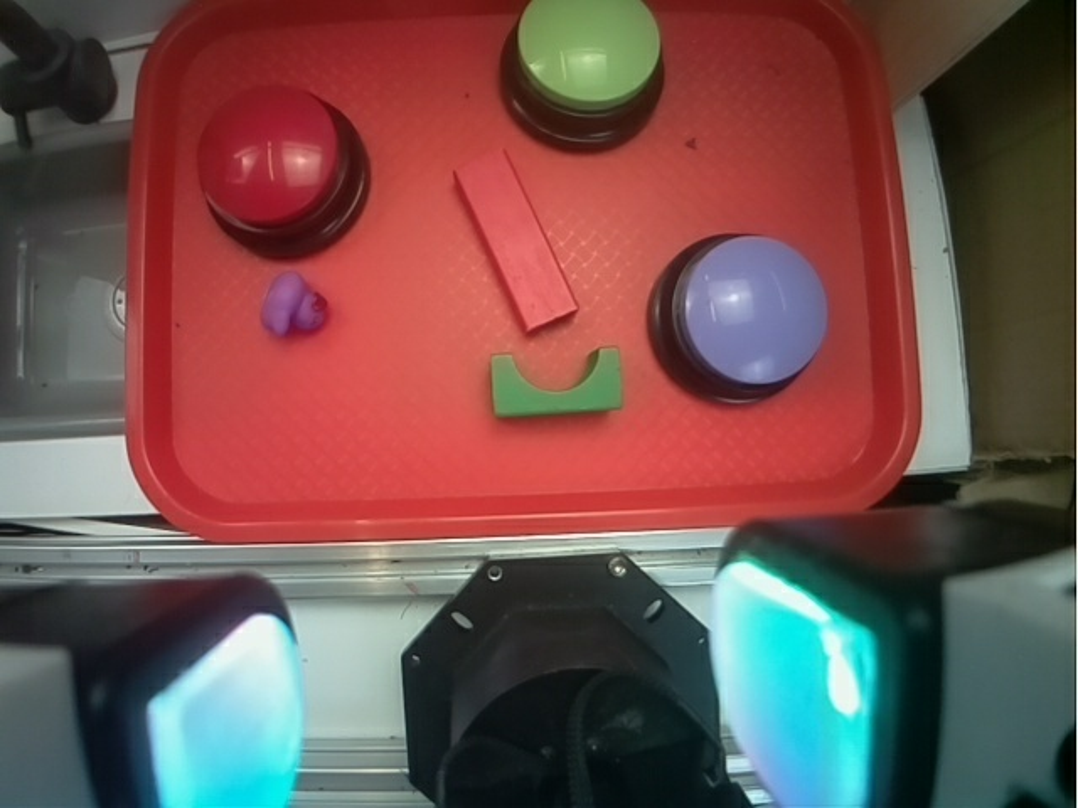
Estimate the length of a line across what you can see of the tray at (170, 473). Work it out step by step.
Physical size ≈ 40.8 cm
Edges: (128, 271), (910, 271)
Apparent size = 910 − 128 = 782 px
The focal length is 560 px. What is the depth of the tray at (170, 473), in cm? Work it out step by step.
Distance from the camera = focal length × physical size / apparent size = 560 × 40.8 / 782 = 29.2 cm
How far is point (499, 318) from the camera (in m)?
0.287
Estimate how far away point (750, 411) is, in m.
0.289
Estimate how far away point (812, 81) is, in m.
0.299
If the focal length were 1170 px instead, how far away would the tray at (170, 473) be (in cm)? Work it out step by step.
Distance from the camera = focal length × physical size / apparent size = 1170 × 40.8 / 782 = 61.0 cm
